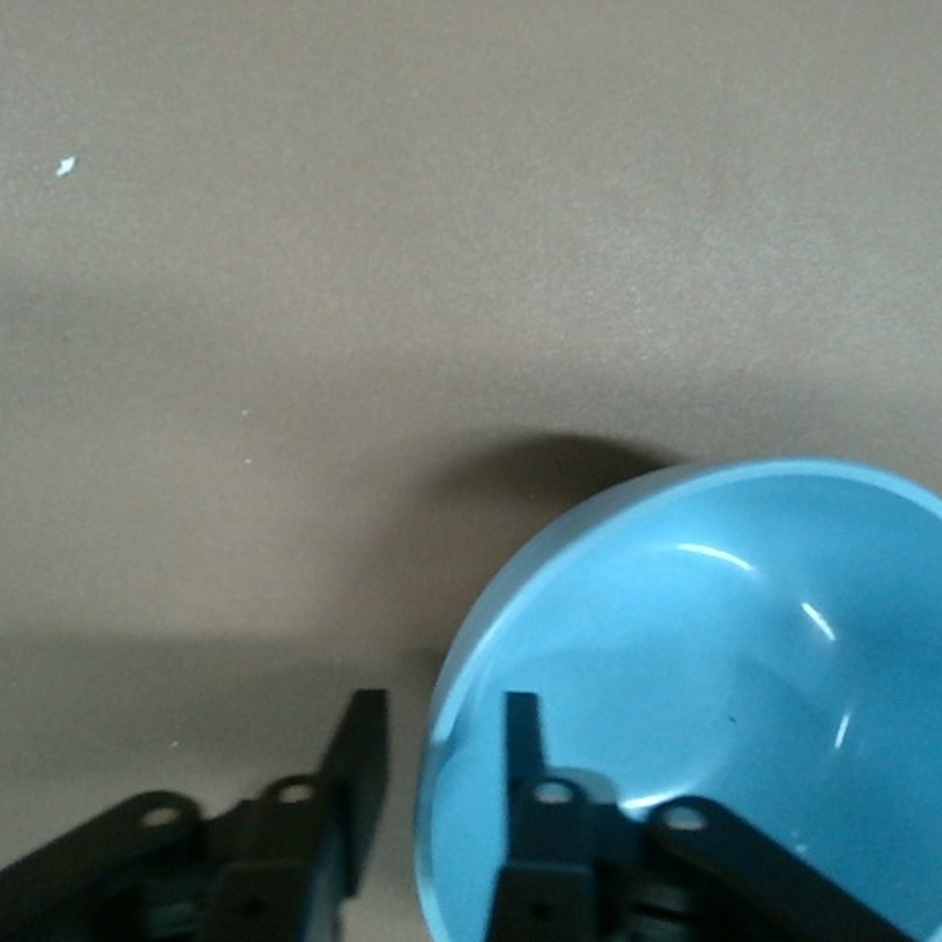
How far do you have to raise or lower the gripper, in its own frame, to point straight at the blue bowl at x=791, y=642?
Up by 0.8in
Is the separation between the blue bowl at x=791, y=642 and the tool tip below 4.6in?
Yes
